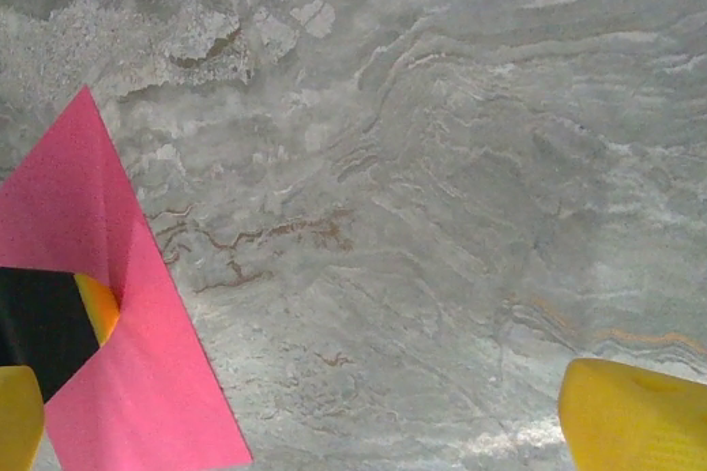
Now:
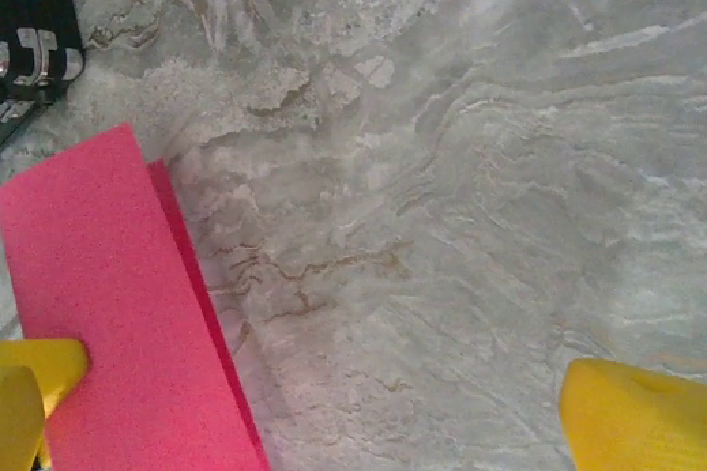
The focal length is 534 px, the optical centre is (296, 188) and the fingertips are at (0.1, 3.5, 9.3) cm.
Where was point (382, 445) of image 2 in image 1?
[321, 419]
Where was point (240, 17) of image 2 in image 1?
out of view
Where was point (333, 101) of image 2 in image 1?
[266, 51]
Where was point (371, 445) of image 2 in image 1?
[310, 419]
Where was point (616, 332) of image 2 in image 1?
[567, 308]
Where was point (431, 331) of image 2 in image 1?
[373, 304]
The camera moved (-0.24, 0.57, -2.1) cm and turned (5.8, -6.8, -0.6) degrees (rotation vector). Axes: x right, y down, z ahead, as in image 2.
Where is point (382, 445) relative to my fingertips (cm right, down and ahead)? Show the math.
In image 1: (321, 419)
Lens distortion: small
Without the rotation = (321, 419) rotated by (-5.8, 6.8, 0.6) degrees = (385, 491)
Disparity in y = 491 - 445 = 46 px
Pixels from centre = 491 - 188 = 303 px
Depth = (focal length * move down - pixels from centre * move ahead) / disparity = (534 * 0.57 - 303 * (-2.1)) / 46 = (304.38 - (-636.3)) / 46 = 940.68 / 46 = 20.4 cm
Right of the camera = (x - centre x) * depth / focal length = (382 - 296) * 20.4 / 534 = 3.3 cm
Down from the camera = (y - centre y) * depth / focal length = (445 - 188) * 20.4 / 534 = 9.8 cm
Offset = (right, down, depth) - fingertips = (3.3, 9.8, 20.4) - (0.1, 3.5, 9.3) = (3.2, 6.3, 11.1) cm
Between the fingers? no
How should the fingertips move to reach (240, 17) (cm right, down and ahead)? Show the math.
In image 1: out of view, so can't triangulate
Depth by eye: about 24.4 cm
Right of the camera = (x - centre x) * depth / focal length = (240 - 296) * 24.4 / 534 = -2.6 cm
Down from the camera = (y - centre y) * depth / focal length = (17 - 188) * 24.4 / 534 = -7.8 cm
Offset = (right, down, depth) - fingertips = (-2.6, -7.8, 24.4) - (0.1, 3.5, 9.3) = (-2.7, -11.3, 15.1) cm
Between the fingers? no
